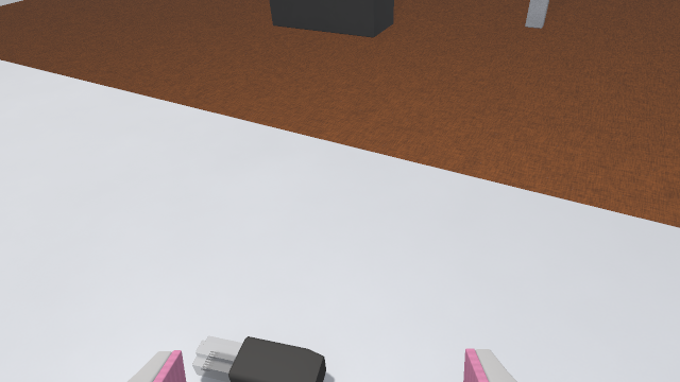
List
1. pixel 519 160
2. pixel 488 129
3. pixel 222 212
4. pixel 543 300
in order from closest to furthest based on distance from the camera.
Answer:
pixel 543 300, pixel 222 212, pixel 519 160, pixel 488 129

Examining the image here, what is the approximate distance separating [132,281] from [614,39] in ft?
8.35

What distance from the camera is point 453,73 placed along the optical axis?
6.235ft

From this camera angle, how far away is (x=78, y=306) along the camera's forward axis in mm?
180

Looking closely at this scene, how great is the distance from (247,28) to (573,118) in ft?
6.41

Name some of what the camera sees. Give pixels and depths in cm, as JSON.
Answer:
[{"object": "plug", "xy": [257, 361], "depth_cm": 14.2}]

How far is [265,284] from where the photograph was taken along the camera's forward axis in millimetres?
184

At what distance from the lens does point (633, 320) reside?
0.523 feet

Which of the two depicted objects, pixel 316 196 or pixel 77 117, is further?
pixel 77 117

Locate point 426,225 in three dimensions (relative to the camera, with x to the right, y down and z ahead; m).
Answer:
(0.042, 0.017, 0.207)

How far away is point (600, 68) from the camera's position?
1.85m

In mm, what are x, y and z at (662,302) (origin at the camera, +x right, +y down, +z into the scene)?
(125, 44, 165)

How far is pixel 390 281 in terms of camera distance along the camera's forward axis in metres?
0.18

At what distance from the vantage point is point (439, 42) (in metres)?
2.23

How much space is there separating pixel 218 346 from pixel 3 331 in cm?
9.7

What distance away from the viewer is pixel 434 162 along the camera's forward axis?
1355mm

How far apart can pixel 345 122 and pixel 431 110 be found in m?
0.34

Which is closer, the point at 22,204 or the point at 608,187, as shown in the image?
the point at 22,204
